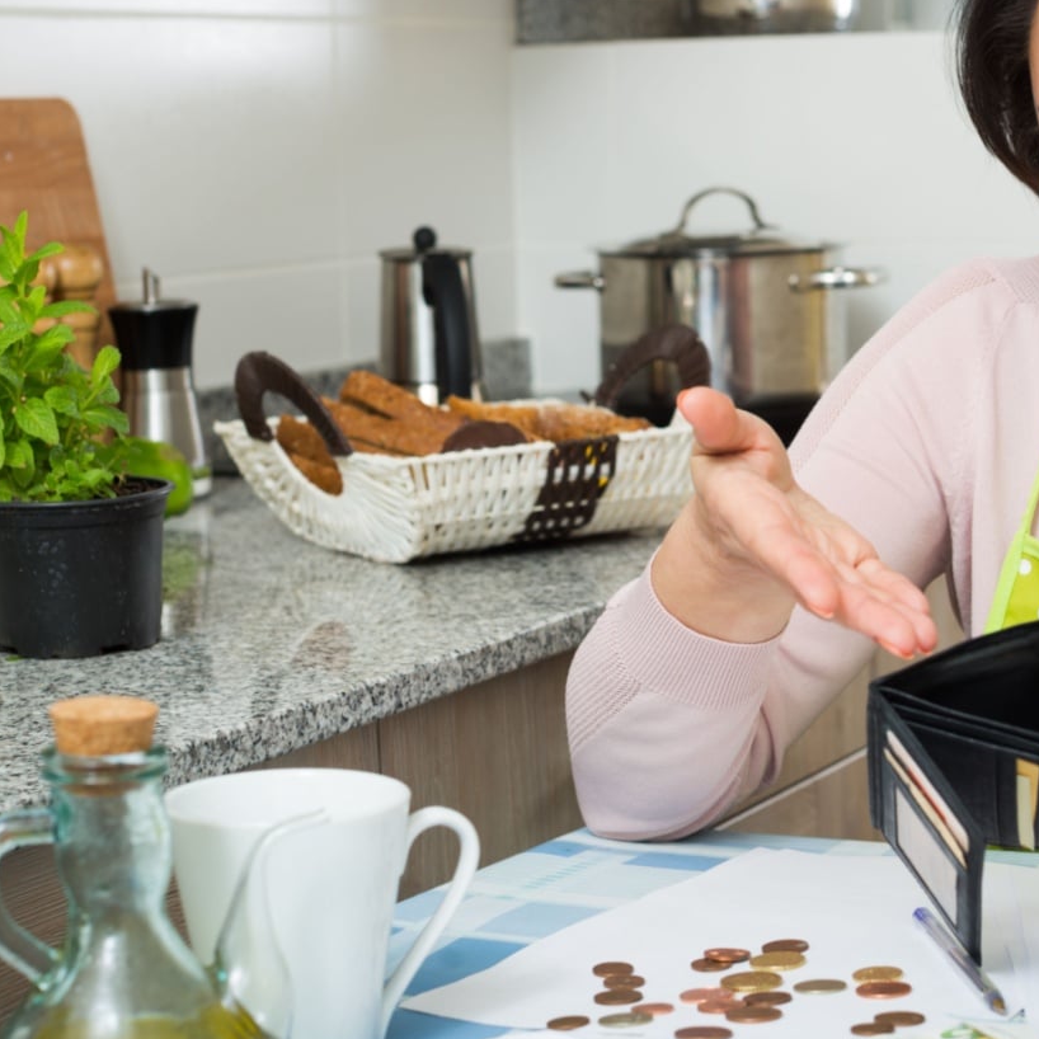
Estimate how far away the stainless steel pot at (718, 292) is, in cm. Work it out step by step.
Edges: (554, 280), (881, 280)
Physical size across the view ≈ 34.5 cm
Size in pixels = 881 − 554 = 327 px
Focal length ≈ 2090 px
Depth = focal length × physical size / size in pixels = 2090 × 34.5 / 327 = 220.5 cm
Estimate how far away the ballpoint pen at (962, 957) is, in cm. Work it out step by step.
Edges: (917, 907), (1008, 1013)
Physical size across the view ≈ 6.4 cm
Size in pixels = √((1008 − 917)² + (1013 − 907)²) = 140 px
Depth = focal length × physical size / size in pixels = 2090 × 6.4 / 140 = 95.5 cm
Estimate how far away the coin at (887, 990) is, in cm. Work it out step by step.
Edges: (855, 990), (911, 989)
Physical size across the view ≈ 2.5 cm
Size in pixels = √((911 − 855)² + (990 − 989)²) = 56 px
Depth = focal length × physical size / size in pixels = 2090 × 2.5 / 56 = 93.3 cm
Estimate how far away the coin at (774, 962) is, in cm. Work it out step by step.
Edges: (749, 961), (806, 961)
Physical size across the view ≈ 2.6 cm
Size in pixels = 806 − 749 = 57 px
Depth = focal length × physical size / size in pixels = 2090 × 2.6 / 57 = 95.3 cm
